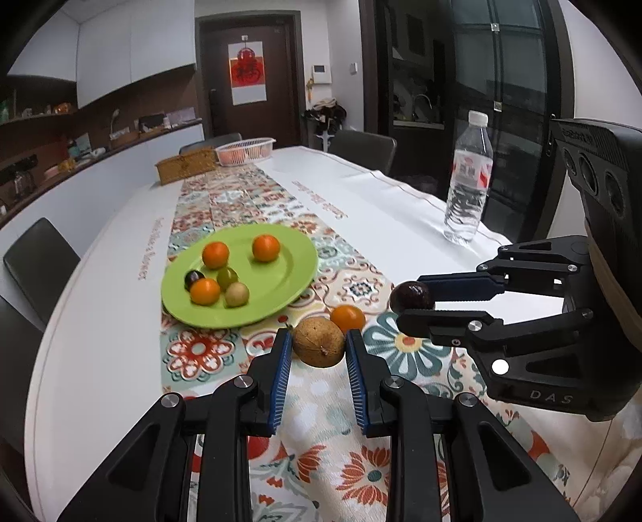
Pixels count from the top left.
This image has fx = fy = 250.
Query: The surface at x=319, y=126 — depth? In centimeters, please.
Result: ~196.4 cm.
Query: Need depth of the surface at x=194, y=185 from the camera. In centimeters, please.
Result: ~74.6 cm.
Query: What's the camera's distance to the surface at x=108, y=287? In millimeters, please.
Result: ~323 mm.
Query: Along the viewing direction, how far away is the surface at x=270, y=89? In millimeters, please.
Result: ~1884 mm.
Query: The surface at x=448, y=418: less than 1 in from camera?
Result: No.
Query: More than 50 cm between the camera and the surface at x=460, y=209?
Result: No.
